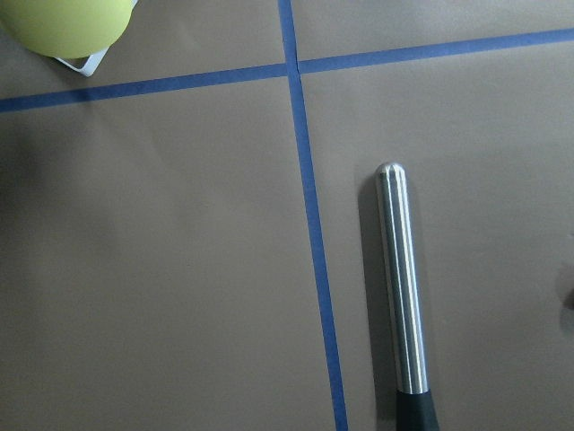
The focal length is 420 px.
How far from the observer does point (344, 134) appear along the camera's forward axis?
12.72 inches

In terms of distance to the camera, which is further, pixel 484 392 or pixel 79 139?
pixel 484 392

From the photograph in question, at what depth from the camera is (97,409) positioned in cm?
32.2

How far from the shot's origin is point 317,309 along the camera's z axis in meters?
0.33

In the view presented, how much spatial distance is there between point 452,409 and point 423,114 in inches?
9.38

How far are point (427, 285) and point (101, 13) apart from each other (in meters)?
0.29

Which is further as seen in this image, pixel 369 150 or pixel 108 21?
pixel 369 150

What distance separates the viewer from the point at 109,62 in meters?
0.31

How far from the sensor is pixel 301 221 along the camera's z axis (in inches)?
12.77

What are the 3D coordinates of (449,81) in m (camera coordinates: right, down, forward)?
(0.127, -0.107, 0.326)

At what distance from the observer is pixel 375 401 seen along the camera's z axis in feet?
1.09

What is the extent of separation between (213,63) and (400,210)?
179mm

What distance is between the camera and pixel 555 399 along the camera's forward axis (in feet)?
1.12

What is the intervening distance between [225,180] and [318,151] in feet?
0.25

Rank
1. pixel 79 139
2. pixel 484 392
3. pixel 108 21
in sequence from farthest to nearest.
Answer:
pixel 484 392
pixel 79 139
pixel 108 21

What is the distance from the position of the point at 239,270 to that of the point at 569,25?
1.064 ft

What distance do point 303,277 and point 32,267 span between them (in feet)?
0.68

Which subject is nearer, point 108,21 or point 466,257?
point 108,21

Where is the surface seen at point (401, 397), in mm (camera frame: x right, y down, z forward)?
(87, 138, 320)

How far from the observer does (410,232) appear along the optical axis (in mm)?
315

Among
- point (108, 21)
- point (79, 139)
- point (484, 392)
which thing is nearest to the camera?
point (108, 21)

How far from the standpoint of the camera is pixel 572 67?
0.33 meters

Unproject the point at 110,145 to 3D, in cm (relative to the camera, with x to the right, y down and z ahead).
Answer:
(-13.3, -5.4, 31.4)
